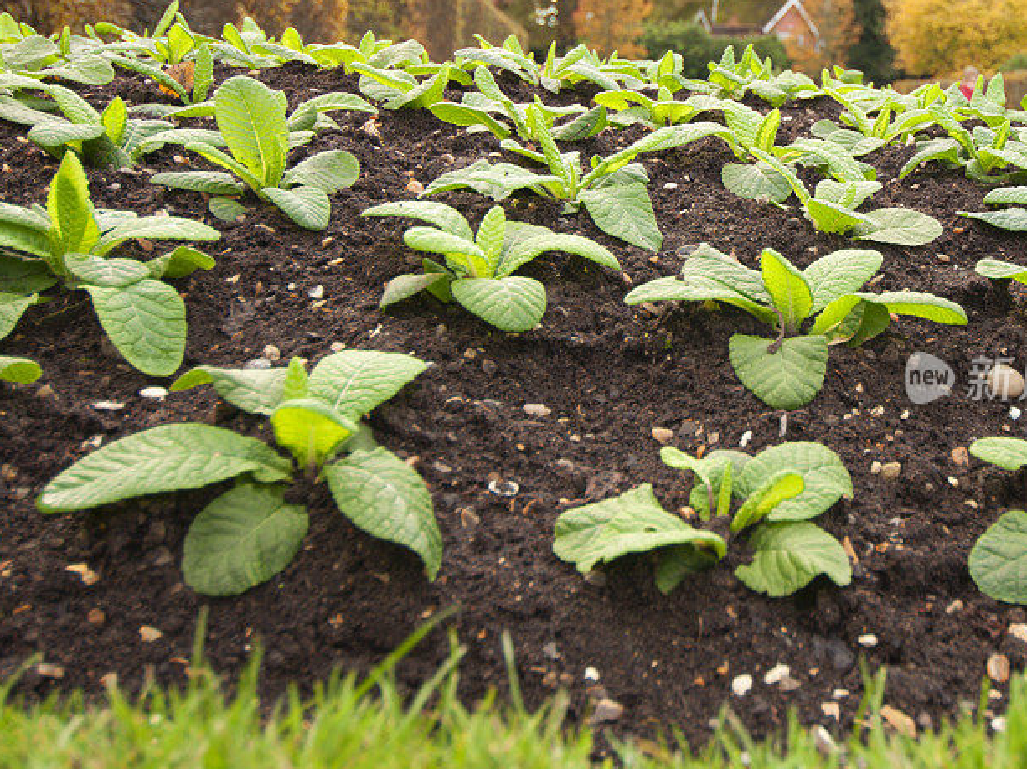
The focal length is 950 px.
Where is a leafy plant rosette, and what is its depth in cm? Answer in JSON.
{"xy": [263, 471], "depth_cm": 64.6}
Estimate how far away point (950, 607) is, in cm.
66.5
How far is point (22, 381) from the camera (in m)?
0.716
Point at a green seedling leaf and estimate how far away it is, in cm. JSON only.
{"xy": [159, 466], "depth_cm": 61.4}
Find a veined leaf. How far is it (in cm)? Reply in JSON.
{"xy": [625, 530], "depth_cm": 64.3}
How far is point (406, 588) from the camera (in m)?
0.634
